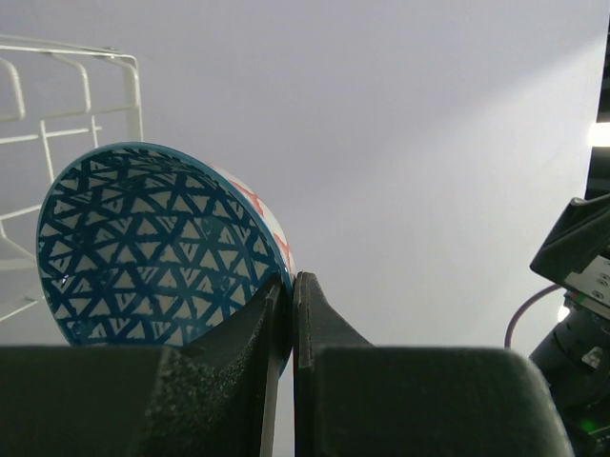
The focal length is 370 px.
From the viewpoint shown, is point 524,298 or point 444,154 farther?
point 524,298

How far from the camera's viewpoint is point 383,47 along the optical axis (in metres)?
0.533

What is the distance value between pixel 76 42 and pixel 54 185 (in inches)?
15.61

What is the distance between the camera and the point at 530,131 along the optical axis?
24.42 inches

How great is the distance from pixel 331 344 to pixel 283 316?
22 mm

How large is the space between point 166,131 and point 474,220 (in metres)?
0.498

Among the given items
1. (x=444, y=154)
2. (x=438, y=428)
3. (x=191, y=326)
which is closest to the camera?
(x=438, y=428)

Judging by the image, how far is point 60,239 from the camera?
0.543 feet

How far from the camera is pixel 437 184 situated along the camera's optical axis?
59.6cm

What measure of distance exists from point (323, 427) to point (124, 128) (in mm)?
518

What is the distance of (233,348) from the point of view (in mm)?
75

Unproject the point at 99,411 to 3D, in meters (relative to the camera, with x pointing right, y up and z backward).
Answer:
(-0.017, -0.015, -0.030)

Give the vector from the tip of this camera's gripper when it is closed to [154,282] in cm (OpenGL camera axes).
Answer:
(-6.9, -0.6, -3.5)

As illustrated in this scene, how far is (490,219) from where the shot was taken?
2.082 feet

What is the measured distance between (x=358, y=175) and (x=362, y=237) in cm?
9.6

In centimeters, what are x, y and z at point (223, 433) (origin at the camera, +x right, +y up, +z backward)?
(-1.2, -2.7, -5.0)

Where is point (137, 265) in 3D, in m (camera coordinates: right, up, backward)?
(-0.084, -0.016, -0.183)

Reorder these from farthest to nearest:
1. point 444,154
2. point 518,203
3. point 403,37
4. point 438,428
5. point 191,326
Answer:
point 518,203 > point 444,154 > point 403,37 > point 191,326 > point 438,428

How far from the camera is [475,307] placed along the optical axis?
66.1 centimetres

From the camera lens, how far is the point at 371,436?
0.097 ft

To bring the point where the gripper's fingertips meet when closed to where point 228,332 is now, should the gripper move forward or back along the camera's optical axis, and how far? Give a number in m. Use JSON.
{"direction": "back", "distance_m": 0.064}

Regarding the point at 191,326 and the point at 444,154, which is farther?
the point at 444,154

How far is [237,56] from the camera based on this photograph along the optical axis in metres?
0.488

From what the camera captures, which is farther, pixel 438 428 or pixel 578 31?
pixel 578 31

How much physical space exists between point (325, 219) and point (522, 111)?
1.235ft

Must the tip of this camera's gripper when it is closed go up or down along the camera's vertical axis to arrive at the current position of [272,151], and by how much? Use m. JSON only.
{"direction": "up", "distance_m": 0.133}

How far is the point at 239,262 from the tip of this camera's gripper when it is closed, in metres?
0.033
